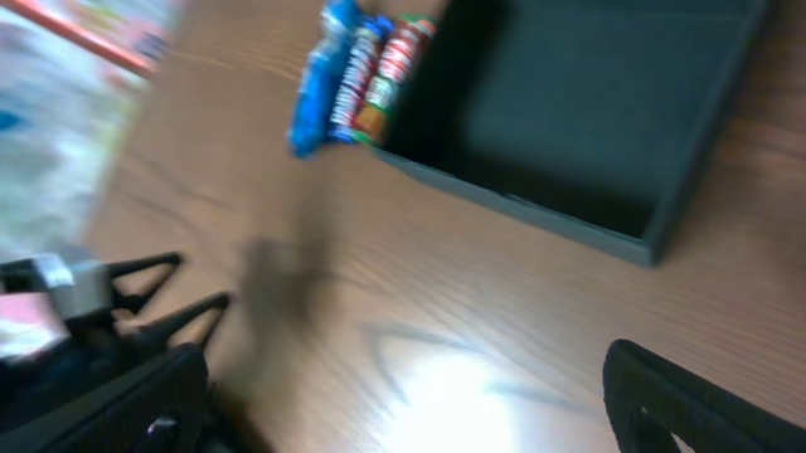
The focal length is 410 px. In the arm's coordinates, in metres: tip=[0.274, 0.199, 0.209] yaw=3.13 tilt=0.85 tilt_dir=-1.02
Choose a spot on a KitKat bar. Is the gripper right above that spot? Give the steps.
KitKat bar: pixel (412, 33)
Going straight down, the gripper lands at: (569, 349)
Offset right in the picture ≈ -0.113 m
Offset up in the picture ≈ 0.292 m
Picture right, in the arm's axes = (cos(yaw), sin(yaw)) = (cos(3.13), sin(3.13)) = (-1.000, 0.012)
Picture up, in the arm's axes = (-sin(yaw), cos(yaw)) = (-0.012, -1.000)
Move = offset right * picture right + offset up * picture up = -0.113 * (-1.000, 0.012) + 0.292 * (-0.012, -1.000) = (0.109, -0.293) m
Goal = tip + move = (0.274, 0.199) + (0.109, -0.293) = (0.383, -0.094) m
Length of the move = sqrt(0.109^2 + (-0.293)^2) = 0.313 m
Lined up (within 0.02 m)? 0.313 >= 0.02, so no
